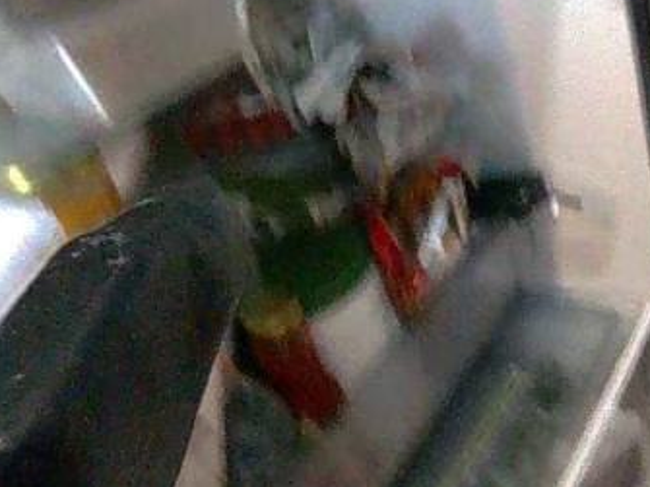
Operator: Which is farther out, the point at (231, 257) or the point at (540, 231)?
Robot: The point at (540, 231)
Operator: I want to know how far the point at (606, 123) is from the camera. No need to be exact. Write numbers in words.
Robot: Sixty centimetres
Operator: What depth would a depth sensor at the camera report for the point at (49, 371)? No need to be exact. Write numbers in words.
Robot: Seven centimetres
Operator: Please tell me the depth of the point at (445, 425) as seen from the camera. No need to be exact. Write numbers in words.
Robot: Sixty-eight centimetres
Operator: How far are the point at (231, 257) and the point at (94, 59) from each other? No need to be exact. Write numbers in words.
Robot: Thirty-two centimetres
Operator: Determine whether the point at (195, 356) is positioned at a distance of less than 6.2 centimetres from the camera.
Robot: No
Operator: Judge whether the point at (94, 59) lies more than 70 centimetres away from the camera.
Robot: No
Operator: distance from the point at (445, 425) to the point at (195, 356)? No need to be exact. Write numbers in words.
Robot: Sixty-two centimetres
